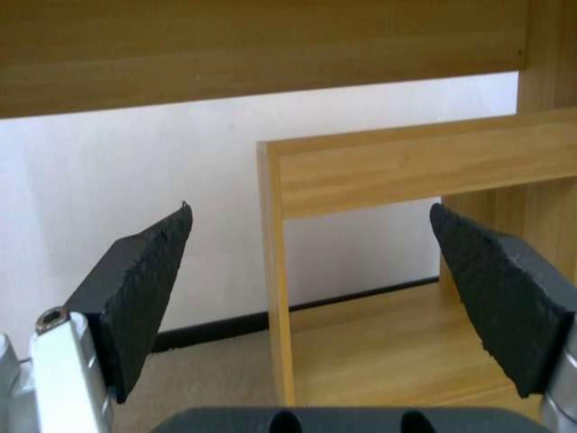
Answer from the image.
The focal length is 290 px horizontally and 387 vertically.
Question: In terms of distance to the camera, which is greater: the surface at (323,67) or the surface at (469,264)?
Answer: surface at (323,67)

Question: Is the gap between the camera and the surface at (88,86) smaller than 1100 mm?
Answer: yep

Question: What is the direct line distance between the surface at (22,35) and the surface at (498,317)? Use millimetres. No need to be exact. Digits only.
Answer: 723

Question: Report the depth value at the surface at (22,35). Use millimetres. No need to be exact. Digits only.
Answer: 502

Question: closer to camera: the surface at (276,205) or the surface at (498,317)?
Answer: surface at (498,317)

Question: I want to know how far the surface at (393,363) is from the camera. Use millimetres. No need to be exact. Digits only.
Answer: 594

